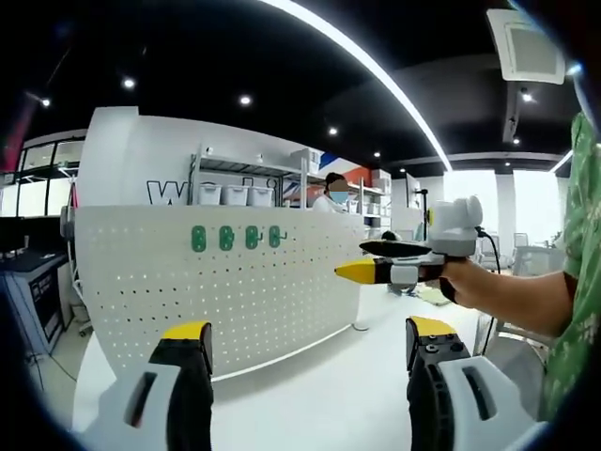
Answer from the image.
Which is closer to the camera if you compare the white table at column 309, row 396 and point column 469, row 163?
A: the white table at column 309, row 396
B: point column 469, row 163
A: the white table at column 309, row 396
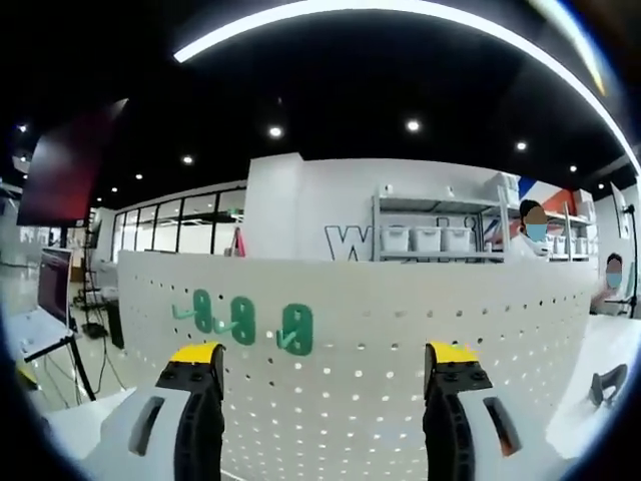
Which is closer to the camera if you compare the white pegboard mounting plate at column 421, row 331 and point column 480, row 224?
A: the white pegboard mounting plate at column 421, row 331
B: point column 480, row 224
A: the white pegboard mounting plate at column 421, row 331
